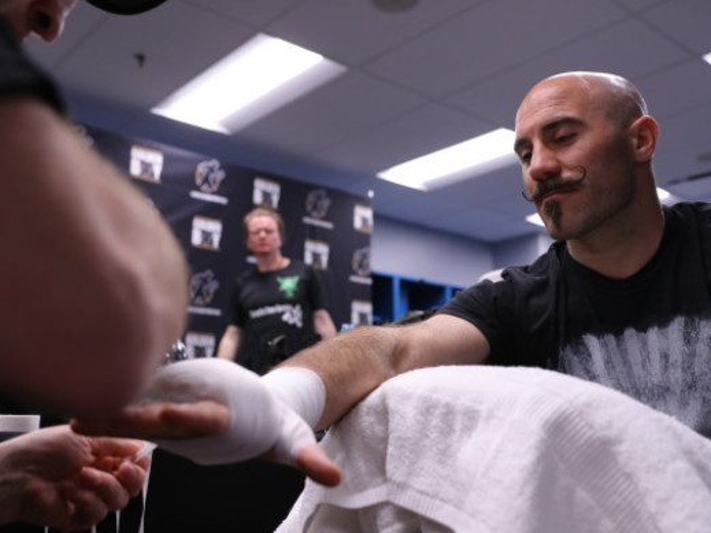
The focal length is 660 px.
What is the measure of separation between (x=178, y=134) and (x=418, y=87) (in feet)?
5.45

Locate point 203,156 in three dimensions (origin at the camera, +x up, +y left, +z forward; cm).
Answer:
(69, 96, 410)

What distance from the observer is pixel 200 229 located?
4.04 metres

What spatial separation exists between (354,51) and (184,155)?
4.27ft

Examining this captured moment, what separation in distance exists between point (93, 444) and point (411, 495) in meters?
0.34

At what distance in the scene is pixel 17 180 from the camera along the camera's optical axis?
30 cm

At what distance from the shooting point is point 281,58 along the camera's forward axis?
3.52 m

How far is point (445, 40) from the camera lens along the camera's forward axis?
3.33 m

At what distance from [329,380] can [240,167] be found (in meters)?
3.68

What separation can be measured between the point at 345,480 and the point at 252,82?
3367mm

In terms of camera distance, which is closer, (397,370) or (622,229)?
(397,370)

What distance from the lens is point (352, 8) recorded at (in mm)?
3035

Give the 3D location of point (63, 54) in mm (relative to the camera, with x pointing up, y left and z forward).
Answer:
(1096, 1507, 3335)

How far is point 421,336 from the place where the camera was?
1132 mm

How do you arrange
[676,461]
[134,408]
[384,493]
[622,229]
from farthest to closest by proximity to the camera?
[622,229]
[384,493]
[676,461]
[134,408]

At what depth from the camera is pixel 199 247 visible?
4.01 meters

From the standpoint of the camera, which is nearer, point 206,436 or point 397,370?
point 206,436

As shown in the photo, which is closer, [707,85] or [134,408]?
[134,408]

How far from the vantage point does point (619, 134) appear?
1.39 m

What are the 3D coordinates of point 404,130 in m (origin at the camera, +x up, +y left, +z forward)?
(0.90, -0.33, 4.37)

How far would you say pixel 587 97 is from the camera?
55.2 inches

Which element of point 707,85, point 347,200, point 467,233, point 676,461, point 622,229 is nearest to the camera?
point 676,461

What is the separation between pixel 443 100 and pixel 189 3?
5.45 ft
